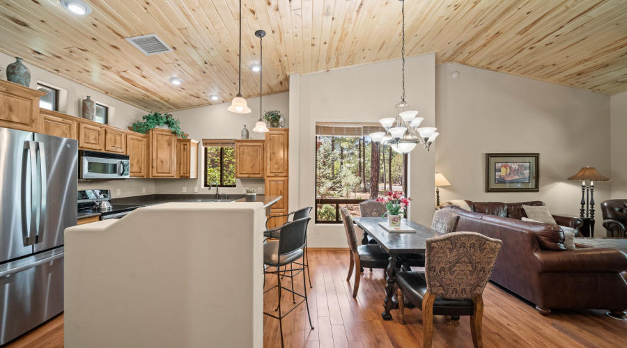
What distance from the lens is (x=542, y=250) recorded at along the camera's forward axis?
7.88ft

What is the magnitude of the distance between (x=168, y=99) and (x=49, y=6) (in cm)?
242

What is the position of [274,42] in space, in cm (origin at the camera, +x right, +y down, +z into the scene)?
(-50, -170, 318)

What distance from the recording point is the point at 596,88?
5.00 meters

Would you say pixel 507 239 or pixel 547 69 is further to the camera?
pixel 547 69

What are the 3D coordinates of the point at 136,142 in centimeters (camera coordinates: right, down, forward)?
(-291, -52, 407)

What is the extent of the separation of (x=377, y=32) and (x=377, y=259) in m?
3.02

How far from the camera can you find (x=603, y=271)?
2311 millimetres

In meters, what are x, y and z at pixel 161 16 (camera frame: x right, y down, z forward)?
(-1.43, -1.48, 2.33)

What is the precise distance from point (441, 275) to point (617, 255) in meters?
1.97

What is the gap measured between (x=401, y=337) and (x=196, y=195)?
14.4ft

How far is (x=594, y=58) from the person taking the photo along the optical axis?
4.12 metres

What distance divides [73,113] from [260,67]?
2613mm

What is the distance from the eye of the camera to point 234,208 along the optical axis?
1013 mm

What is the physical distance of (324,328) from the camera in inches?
84.6

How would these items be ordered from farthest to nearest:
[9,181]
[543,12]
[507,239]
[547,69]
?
[547,69]
[543,12]
[507,239]
[9,181]

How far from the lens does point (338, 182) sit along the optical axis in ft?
15.6

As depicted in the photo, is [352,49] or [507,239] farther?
[352,49]

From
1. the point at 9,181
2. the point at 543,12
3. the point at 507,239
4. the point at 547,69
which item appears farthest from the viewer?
the point at 547,69

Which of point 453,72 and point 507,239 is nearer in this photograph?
point 507,239

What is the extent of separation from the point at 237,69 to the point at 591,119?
7.04 m

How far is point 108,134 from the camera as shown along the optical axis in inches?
139

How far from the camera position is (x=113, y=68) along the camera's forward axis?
3.13 meters
